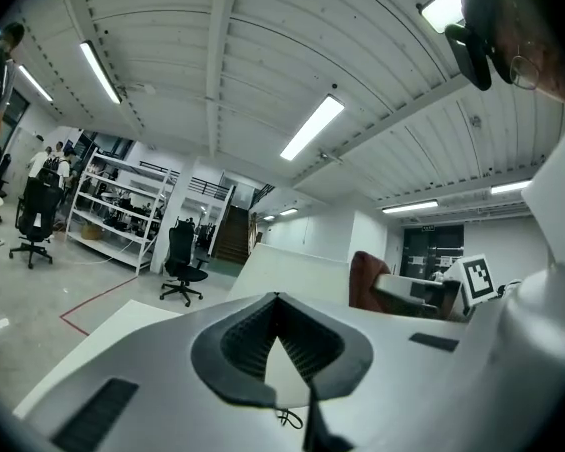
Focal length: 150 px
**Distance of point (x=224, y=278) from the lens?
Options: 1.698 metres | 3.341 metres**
3.341 metres

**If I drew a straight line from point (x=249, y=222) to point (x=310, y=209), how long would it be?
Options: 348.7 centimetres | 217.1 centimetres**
217.1 centimetres

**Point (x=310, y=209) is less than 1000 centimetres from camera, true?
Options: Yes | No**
Yes

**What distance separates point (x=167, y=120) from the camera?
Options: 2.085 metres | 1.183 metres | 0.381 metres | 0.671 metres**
2.085 metres

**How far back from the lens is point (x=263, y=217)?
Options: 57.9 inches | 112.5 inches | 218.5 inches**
218.5 inches

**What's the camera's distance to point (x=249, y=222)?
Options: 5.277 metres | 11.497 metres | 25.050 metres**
5.277 metres

